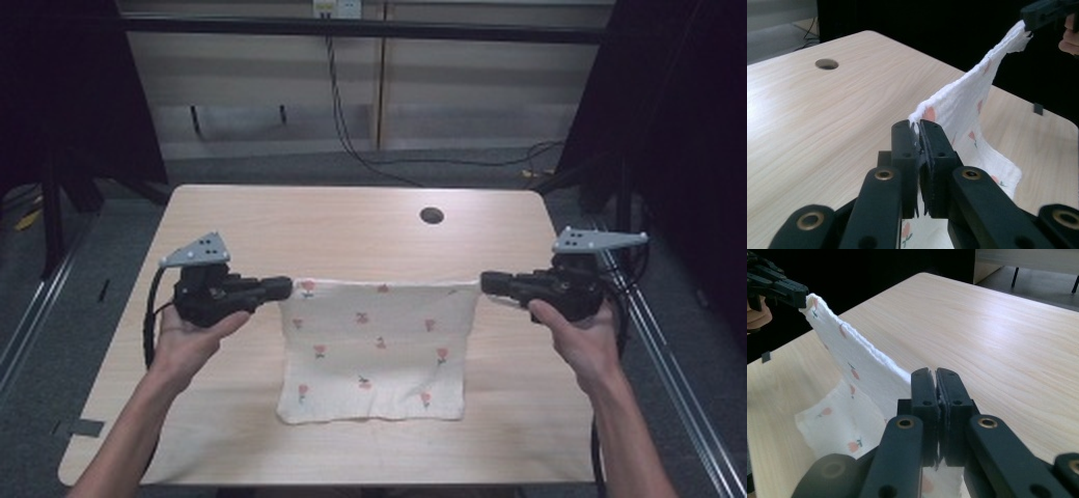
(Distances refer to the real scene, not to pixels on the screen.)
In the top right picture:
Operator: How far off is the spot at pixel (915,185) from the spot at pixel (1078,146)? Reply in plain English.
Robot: ~0.496 meters
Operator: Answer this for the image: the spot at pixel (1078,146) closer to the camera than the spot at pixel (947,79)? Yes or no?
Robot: yes
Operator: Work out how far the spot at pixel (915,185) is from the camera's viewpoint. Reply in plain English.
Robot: 0.081 meters or so.
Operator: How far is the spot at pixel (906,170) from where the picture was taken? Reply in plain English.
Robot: Approximately 0.080 meters.
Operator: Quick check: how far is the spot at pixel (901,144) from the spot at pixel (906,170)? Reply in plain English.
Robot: Approximately 0.012 meters.
